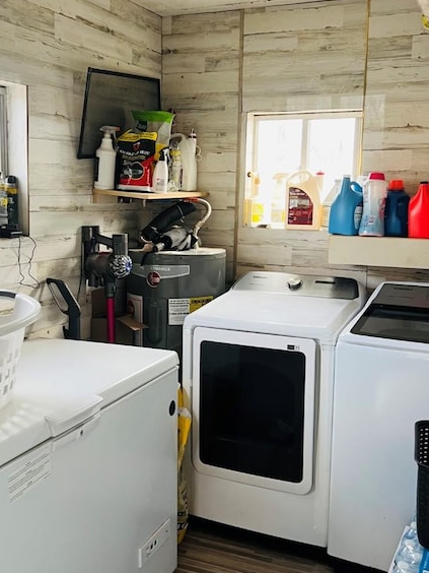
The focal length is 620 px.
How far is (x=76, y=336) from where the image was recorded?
260 cm

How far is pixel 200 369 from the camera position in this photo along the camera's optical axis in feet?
8.54

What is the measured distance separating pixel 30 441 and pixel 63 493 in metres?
0.22

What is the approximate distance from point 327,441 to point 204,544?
0.72 metres

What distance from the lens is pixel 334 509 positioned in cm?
239

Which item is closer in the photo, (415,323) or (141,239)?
(415,323)

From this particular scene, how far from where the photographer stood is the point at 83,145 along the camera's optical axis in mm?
2758

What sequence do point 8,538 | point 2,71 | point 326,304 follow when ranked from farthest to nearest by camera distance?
point 326,304, point 2,71, point 8,538

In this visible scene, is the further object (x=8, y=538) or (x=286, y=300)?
(x=286, y=300)

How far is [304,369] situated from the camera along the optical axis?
7.90ft

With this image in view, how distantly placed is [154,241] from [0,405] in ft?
5.33

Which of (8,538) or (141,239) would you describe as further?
(141,239)

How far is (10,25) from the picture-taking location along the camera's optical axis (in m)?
2.30

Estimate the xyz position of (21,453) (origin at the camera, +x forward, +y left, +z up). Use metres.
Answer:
(1.54, 0.47, -0.41)

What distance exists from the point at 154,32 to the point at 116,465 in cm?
232

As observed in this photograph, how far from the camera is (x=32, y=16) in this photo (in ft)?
7.89

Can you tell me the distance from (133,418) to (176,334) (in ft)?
3.32

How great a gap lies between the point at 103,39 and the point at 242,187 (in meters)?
1.00

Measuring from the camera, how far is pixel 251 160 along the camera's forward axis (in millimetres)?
3297

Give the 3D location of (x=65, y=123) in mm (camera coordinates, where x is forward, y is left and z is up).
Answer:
(2654, 639, 697)

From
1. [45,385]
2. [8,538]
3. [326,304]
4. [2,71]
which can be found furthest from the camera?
[326,304]

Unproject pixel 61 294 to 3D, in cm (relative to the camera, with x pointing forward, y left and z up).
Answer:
(262, 64, -3)

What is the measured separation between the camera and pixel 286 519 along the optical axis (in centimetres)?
253
